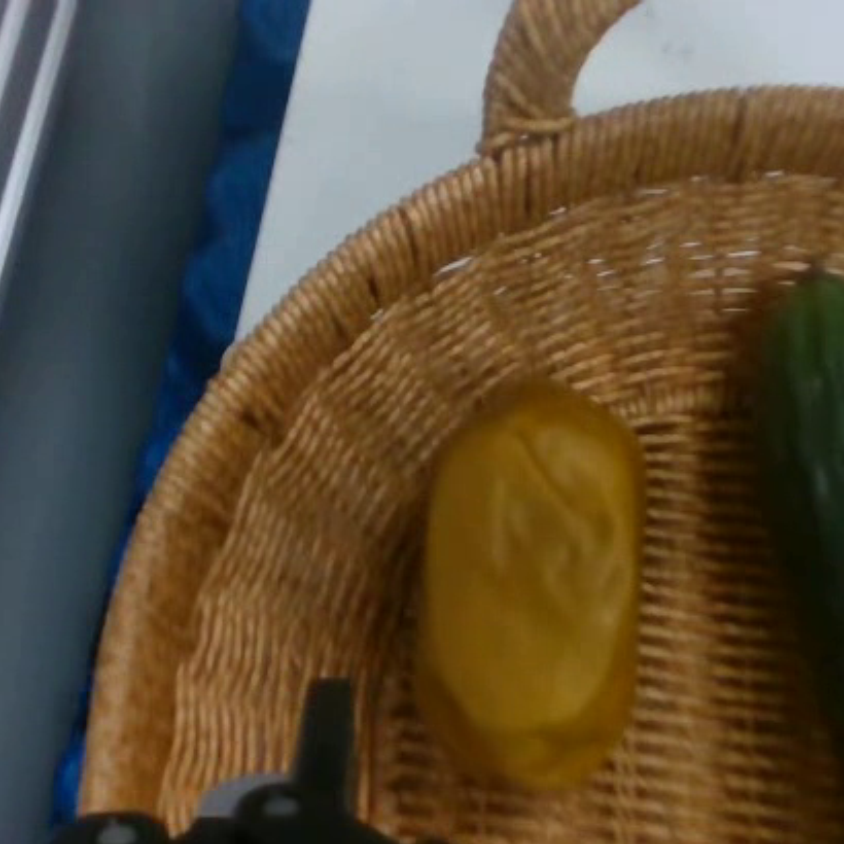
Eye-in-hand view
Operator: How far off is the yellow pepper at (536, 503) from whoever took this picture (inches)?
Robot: 10.4 in
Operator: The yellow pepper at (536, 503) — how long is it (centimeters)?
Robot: 8.9 cm
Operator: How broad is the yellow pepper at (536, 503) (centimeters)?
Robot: 4.5 cm
